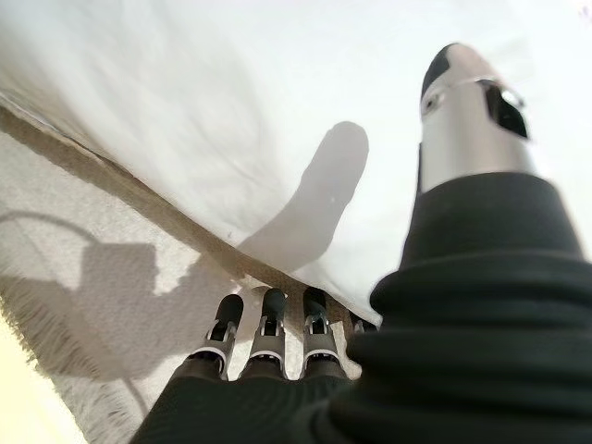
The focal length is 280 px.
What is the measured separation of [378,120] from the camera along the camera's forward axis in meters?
0.124

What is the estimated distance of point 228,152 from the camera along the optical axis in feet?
0.375

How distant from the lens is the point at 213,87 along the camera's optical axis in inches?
4.33

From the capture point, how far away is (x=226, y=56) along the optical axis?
10.9 cm

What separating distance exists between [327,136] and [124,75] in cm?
8.1

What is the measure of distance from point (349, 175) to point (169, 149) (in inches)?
2.89

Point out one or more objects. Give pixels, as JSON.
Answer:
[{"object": "pale textured cloth", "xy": [83, 277]}]

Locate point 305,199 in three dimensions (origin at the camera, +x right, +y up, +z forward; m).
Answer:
(0.004, 0.011, 0.115)

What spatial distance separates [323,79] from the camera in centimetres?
12.0

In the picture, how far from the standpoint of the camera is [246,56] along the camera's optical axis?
0.110 m

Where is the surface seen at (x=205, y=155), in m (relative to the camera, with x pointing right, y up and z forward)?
(-0.036, 0.028, 0.115)

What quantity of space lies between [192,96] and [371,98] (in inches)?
2.91

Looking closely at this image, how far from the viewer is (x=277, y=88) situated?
4.45 inches

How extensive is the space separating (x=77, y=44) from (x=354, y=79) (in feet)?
0.353

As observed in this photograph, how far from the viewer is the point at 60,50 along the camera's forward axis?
0.106m
